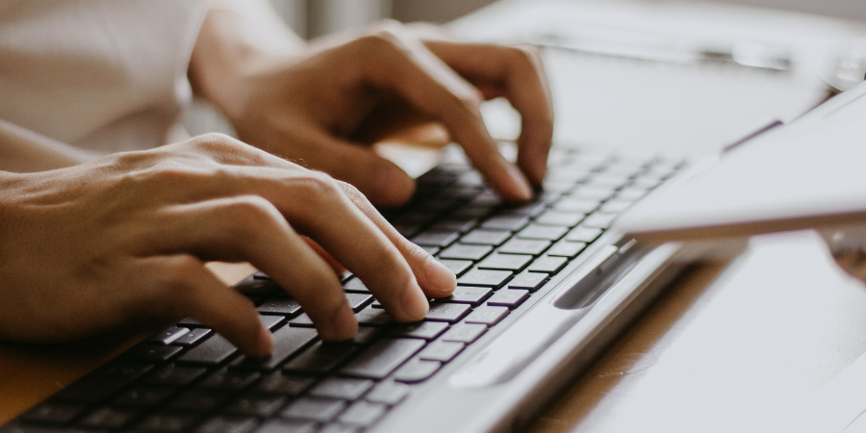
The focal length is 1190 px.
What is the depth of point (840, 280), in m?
0.509
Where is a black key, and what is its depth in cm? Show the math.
Location: (104, 382)
Endpoints: (58, 398), (150, 365)
Size in pixels = √((150 - 58)² + (398 - 365)²) = 98 px
Physical size ≈ 3.3 cm
Depth = focal length · physical size / size in pixels = 1190 · 3.3 / 98 = 40.1 cm
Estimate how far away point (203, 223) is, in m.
0.412
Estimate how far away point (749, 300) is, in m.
0.490
